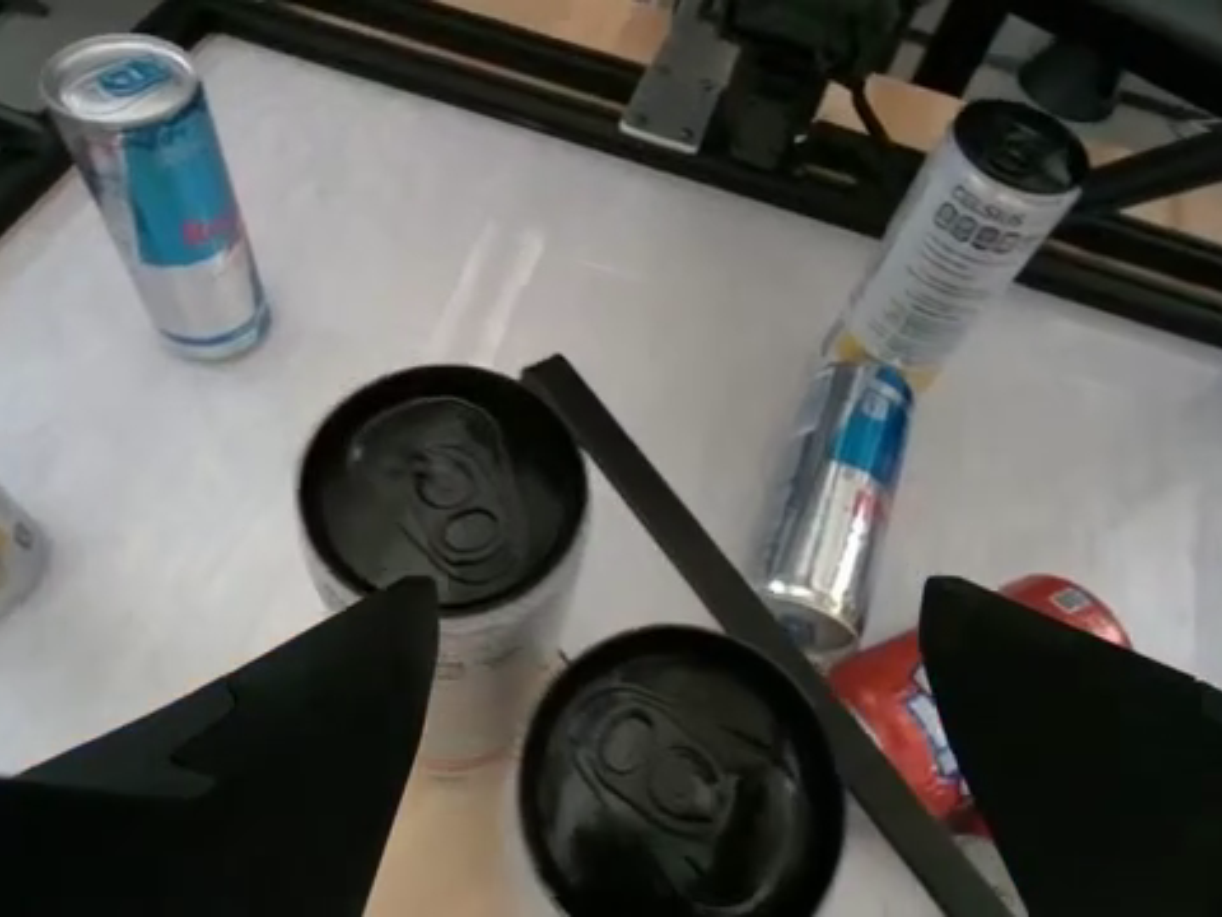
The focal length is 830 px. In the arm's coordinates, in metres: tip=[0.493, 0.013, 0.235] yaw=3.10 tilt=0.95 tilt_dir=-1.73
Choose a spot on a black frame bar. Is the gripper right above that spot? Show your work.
Black frame bar: pixel (693, 548)
Where the gripper would land: (626, 700)
Offset right in the image ≈ 0.019 m
Offset up in the image ≈ 0.041 m
Image right, in the arm's axes = (cos(yaw), sin(yaw)) = (cos(3.10), sin(3.10)) = (-0.999, 0.042)
Image up, in the arm's axes = (-sin(yaw), cos(yaw)) = (-0.042, -0.999)
Move = offset right × image right + offset up × image up = 0.019 × (-0.999, 0.042) + 0.041 × (-0.042, -0.999) = (-0.021, -0.040) m
New position = tip + move = (0.493, 0.013) + (-0.021, -0.040) = (0.472, -0.027) m
Distance to move = √((-0.021)² + (-0.040)²) = 0.045 m
Lined up (within 0.02 m)? 0.045 ≥ 0.02, so no
